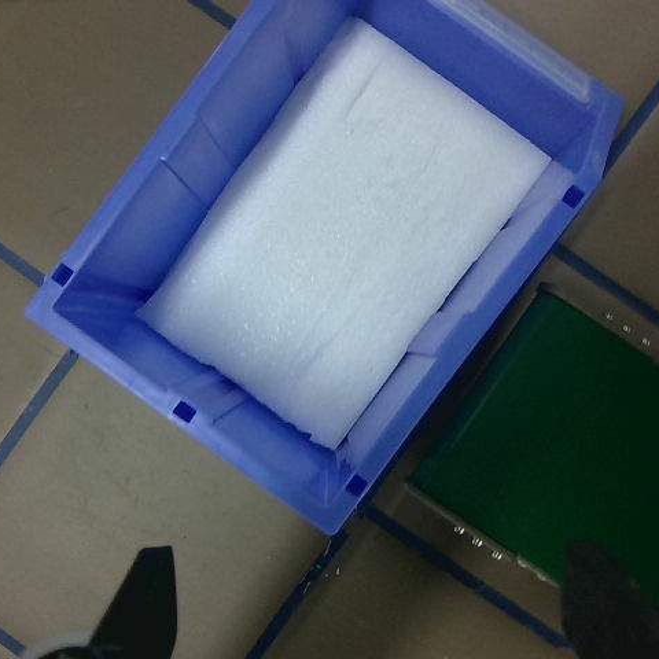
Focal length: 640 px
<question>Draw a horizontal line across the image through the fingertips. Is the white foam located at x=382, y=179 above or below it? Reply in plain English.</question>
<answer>In the image, the white foam located at x=382, y=179 is above the fingertips.</answer>
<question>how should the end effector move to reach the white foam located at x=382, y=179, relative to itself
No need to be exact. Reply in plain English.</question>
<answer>The move that takes the tool tip to the white foam located at x=382, y=179, in its own frame, is 1 inch to the right, 5 inches up and 12 inches forward.</answer>
